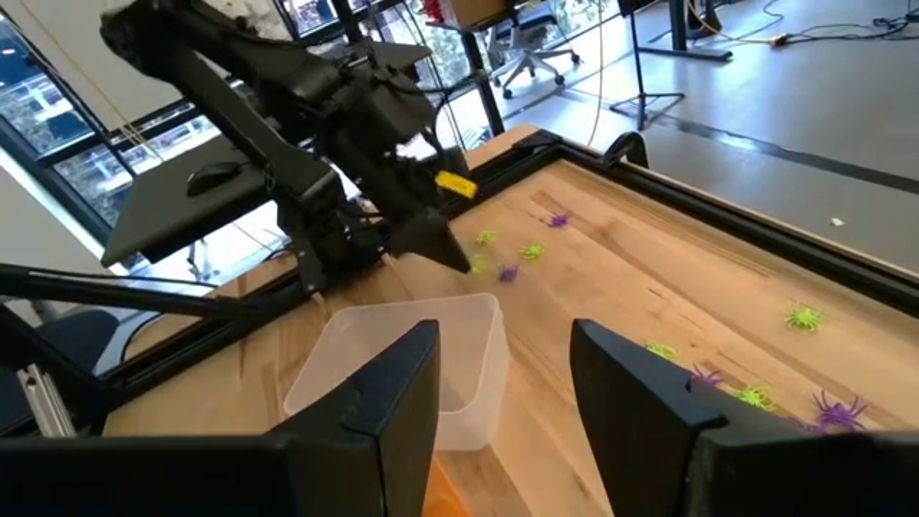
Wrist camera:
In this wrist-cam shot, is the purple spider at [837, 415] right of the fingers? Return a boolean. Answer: true
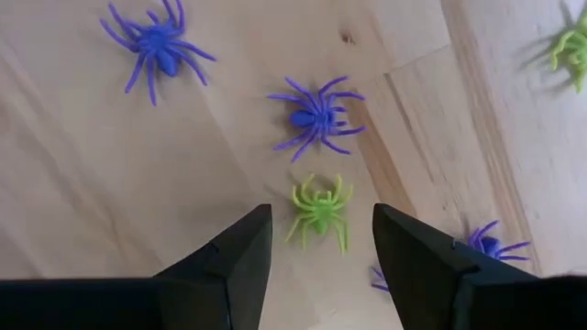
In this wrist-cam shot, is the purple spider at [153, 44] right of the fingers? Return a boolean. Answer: false
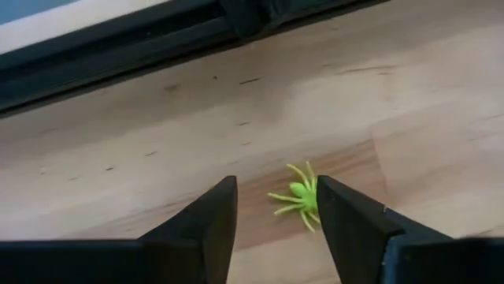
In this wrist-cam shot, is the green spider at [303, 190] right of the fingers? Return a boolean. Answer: true
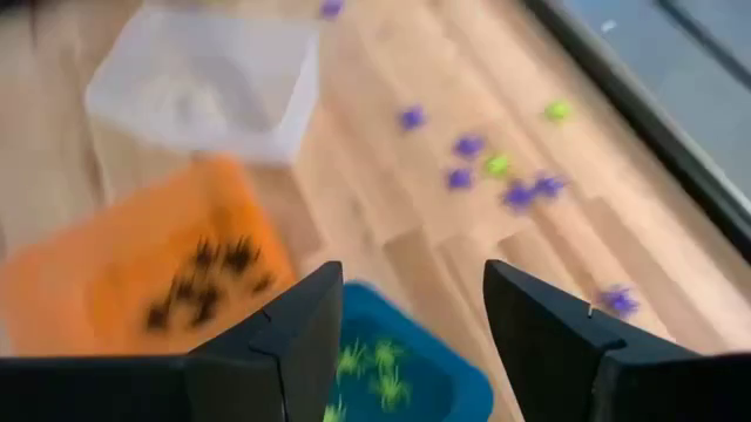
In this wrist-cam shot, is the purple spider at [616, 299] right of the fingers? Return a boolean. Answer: true
